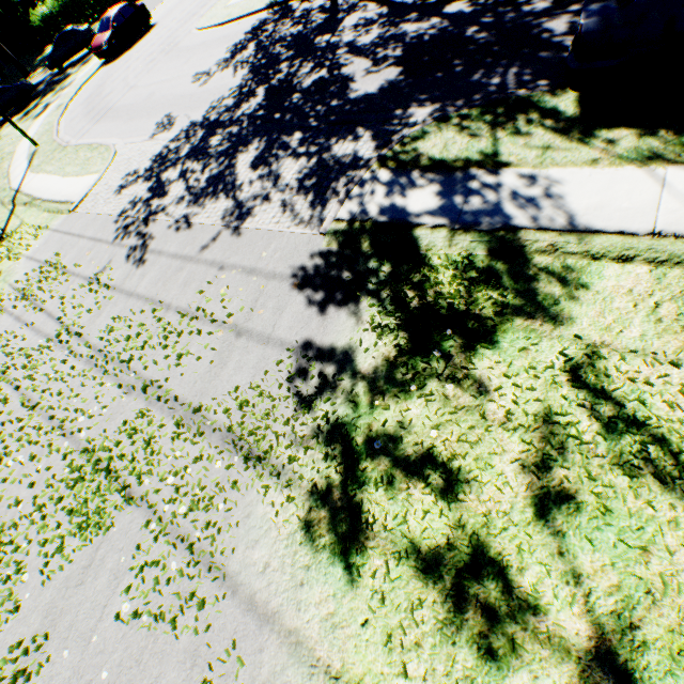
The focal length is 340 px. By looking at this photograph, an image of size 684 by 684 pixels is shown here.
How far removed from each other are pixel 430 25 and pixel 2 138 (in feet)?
92.2

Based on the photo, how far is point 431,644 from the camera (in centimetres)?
285

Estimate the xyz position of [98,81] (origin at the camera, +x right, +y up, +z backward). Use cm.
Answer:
(-1465, 1568, -2061)

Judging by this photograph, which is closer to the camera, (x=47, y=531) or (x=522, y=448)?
(x=522, y=448)

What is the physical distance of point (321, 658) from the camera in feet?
10.0

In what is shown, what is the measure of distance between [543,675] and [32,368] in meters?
9.32

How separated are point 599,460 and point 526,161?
4.21 meters

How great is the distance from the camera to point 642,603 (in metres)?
2.55

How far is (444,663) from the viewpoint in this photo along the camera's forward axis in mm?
2764

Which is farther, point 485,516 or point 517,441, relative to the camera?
point 517,441

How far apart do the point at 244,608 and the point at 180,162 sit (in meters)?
10.6

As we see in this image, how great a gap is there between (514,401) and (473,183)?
11.3ft

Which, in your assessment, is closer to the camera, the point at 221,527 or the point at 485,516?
the point at 485,516

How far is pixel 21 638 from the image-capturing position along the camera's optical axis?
4.18 meters

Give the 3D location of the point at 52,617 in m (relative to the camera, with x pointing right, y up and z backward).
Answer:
(-3.53, -3.36, -4.18)

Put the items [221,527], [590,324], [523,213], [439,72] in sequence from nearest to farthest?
1. [590,324]
2. [221,527]
3. [523,213]
4. [439,72]

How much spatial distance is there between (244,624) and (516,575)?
264cm

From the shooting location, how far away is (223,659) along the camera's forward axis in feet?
10.9

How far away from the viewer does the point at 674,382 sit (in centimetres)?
315

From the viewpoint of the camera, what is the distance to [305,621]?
3240mm

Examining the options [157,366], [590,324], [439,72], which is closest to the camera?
[590,324]

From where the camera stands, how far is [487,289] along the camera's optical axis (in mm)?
4316

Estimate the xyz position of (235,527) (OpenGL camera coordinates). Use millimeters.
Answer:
(-1223, -2133, -3934)
